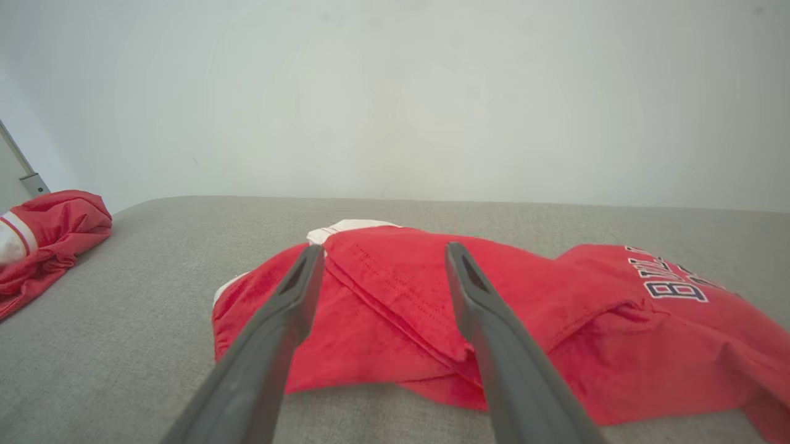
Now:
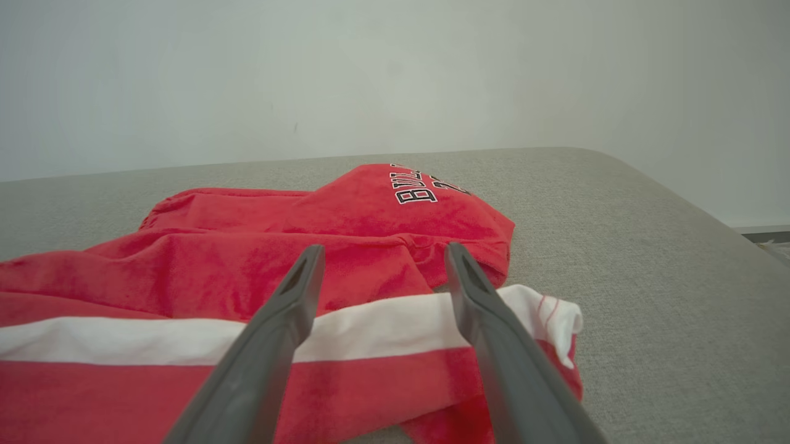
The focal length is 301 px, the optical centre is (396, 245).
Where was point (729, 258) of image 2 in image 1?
out of view
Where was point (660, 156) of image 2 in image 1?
out of view
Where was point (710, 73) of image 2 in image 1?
out of view
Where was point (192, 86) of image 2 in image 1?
[365, 125]
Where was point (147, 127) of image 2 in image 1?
[320, 160]
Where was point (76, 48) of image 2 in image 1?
[275, 92]
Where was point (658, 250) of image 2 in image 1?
out of view
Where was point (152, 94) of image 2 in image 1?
[329, 133]
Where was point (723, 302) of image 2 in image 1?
out of view
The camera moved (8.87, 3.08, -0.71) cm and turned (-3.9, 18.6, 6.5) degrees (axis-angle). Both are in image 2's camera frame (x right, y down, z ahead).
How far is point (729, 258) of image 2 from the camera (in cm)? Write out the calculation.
Match in image 1: out of view, so can't triangulate
Estimated depth ≈ 22.9 cm
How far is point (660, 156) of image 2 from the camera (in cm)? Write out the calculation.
Match in image 1: out of view, so can't triangulate
Estimated depth ≈ 59.9 cm
